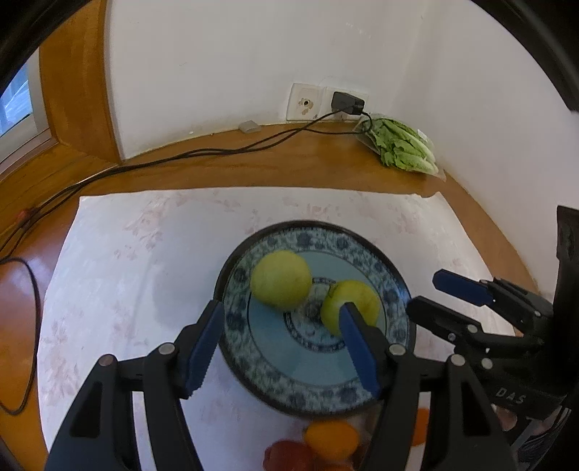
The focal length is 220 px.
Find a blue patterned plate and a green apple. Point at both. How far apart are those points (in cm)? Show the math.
Blue patterned plate: at (284, 357), depth ≈ 15.1 cm
Green apple: at (280, 282), depth ≈ 15.0 cm
Gap across the image ≈ 5.7 cm
Depth gap = 15.1 - 15.0 = 0.1 cm
Total distance = √(gap across the image² + depth gap²) = √(5.7² + 0.1²) = 5.7 cm
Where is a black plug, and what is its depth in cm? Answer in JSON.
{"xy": [348, 103], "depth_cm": 39.9}
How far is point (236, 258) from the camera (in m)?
0.18
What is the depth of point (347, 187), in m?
0.32
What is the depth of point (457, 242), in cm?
28.5
